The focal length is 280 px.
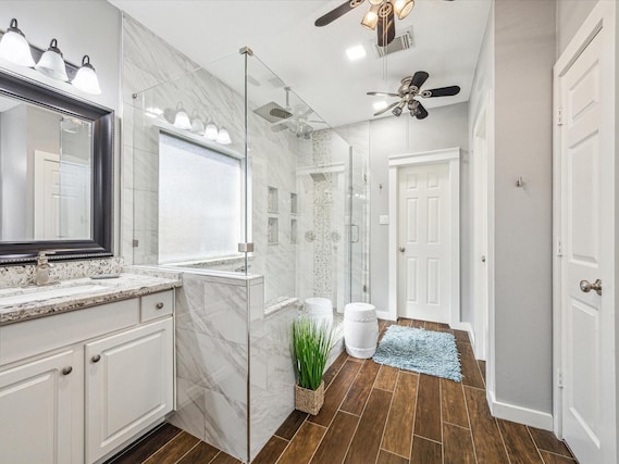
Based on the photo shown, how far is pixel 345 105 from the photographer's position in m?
3.37

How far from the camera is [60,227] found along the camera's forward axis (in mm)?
1603

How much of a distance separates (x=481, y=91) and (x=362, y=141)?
5.34 feet

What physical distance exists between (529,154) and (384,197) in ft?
6.65

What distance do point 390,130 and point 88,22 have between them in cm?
313

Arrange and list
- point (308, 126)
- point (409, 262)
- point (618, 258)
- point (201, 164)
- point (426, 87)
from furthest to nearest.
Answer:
point (409, 262) → point (426, 87) → point (308, 126) → point (201, 164) → point (618, 258)

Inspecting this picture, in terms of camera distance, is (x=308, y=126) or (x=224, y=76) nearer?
(x=224, y=76)

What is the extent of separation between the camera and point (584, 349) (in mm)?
1409

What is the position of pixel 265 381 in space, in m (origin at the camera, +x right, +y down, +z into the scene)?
(-0.25, 0.83, 1.54)

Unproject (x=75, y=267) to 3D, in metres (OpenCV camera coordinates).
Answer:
(-1.43, 0.22, 1.63)

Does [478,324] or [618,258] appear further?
[478,324]

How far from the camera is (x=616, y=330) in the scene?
111 centimetres

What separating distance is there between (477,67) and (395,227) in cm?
183

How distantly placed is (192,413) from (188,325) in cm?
50

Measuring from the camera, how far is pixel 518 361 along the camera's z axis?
1.74 metres

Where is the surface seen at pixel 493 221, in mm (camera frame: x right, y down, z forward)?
(1145, -68, 1808)

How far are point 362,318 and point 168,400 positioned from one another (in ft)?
5.38

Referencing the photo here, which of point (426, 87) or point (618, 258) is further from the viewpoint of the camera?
point (426, 87)

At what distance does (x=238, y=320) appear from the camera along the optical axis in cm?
142

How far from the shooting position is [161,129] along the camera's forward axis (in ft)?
6.75

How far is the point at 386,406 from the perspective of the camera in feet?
6.20

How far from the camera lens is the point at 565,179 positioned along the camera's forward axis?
1.56 m

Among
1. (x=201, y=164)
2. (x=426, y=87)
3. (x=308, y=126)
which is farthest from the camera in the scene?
(x=426, y=87)
